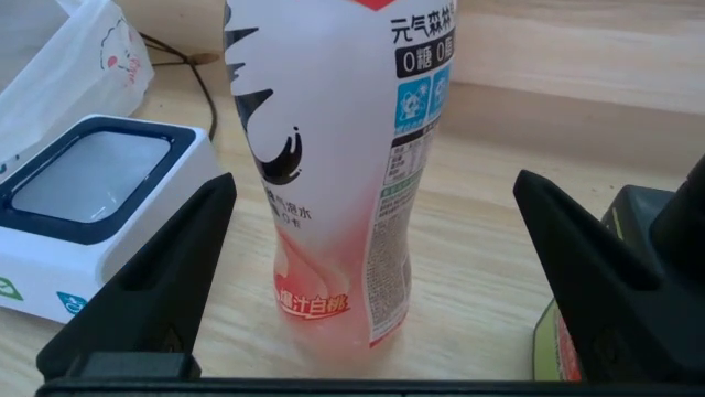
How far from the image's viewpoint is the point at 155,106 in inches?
16.02

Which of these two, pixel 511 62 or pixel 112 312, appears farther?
pixel 511 62

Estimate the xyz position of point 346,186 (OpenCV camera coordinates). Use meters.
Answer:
(-0.001, -0.003, 0.104)

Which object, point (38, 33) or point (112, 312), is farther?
point (38, 33)

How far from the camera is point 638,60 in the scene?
1.182 ft

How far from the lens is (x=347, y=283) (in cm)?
14.0

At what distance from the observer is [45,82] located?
0.277 meters

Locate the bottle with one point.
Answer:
[343, 175]

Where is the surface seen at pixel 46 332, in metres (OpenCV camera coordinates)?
(-0.183, 0.080, 0.216)

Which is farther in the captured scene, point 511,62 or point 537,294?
point 511,62

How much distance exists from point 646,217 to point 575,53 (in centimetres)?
33.3

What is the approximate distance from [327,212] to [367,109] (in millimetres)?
37

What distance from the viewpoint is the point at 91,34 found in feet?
0.951

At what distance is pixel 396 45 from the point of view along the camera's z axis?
81 mm

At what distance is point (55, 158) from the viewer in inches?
8.59

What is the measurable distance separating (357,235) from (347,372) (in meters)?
0.108

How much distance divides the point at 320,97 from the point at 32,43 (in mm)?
587

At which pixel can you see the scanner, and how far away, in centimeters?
(89, 199), 20.1 centimeters

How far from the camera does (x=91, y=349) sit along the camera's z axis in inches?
2.52
